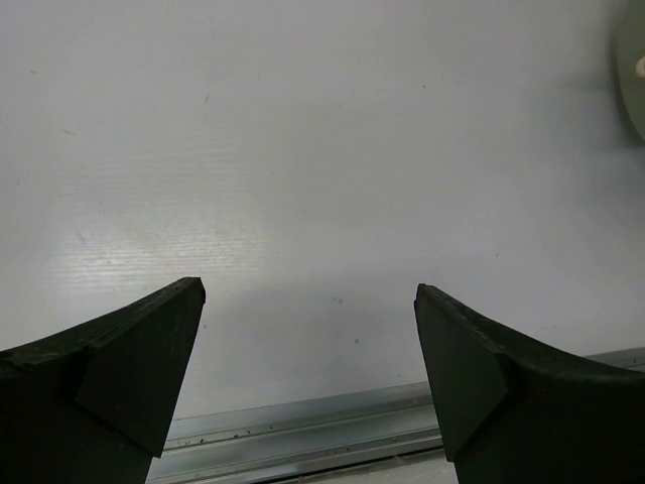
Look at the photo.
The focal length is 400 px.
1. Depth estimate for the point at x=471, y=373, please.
9.4 cm.
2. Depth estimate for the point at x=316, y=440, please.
34.6 cm.
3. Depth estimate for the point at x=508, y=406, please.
7.6 cm.
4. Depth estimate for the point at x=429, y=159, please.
37.8 cm.
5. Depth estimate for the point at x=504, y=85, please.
39.8 cm.
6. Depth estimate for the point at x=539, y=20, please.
41.2 cm.
